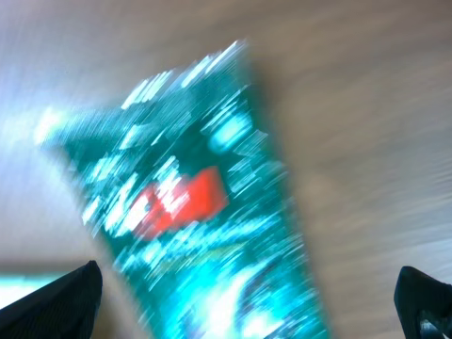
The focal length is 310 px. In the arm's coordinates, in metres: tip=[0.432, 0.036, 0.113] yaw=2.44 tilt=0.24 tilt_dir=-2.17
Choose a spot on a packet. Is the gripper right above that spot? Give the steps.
Packet: pixel (177, 168)
Where the gripper would land: (253, 189)
Gap right in the image ≈ -0.050 m
Gap up in the image ≈ 0.014 m
Image right, in the arm's axes = (cos(yaw), sin(yaw)) = (cos(2.44), sin(2.44)) = (-0.764, 0.645)
Image up, in the arm's axes = (-sin(yaw), cos(yaw)) = (-0.645, -0.764)
Move = gap right × image right + gap up × image up = -0.050 × (-0.764, 0.645) + 0.014 × (-0.645, -0.764) = (0.029, -0.043) m
New position = tip + move = (0.432, 0.036) + (0.029, -0.043) = (0.461, -0.007) m
Distance to move = √(0.029² + (-0.043)²) = 0.052 m
Lined up (within 0.02 m)? 0.052 ≥ 0.02, so no
